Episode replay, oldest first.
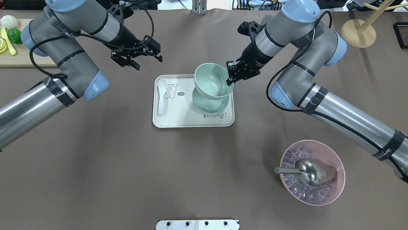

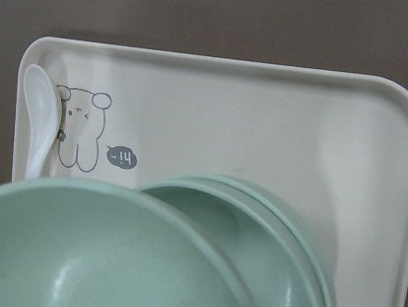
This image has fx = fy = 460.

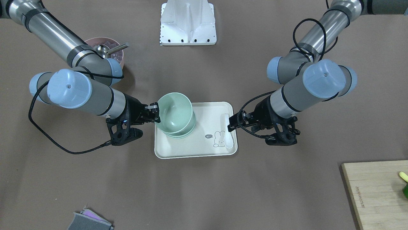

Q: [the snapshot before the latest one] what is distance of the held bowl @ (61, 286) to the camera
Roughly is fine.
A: 22 centimetres
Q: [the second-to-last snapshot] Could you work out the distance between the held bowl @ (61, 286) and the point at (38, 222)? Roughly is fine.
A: 3 centimetres
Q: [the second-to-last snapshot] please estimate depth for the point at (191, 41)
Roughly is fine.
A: 29 centimetres
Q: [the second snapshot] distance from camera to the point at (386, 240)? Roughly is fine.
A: 24 centimetres
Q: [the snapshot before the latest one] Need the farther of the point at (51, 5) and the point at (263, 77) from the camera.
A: the point at (51, 5)
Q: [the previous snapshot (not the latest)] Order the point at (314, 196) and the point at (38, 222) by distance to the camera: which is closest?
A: the point at (38, 222)
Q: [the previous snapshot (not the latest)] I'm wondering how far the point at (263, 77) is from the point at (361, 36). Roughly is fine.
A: 6 centimetres
